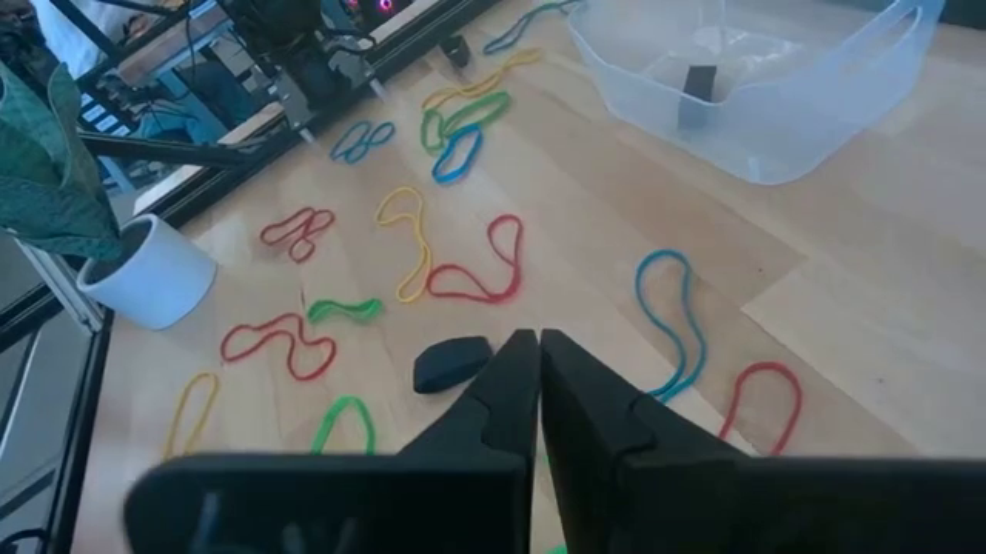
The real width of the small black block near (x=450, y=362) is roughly 26 mm.
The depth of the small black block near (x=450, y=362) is 305 mm.
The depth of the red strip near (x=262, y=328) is 435 mm.
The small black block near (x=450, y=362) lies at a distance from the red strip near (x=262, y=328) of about 218 mm.
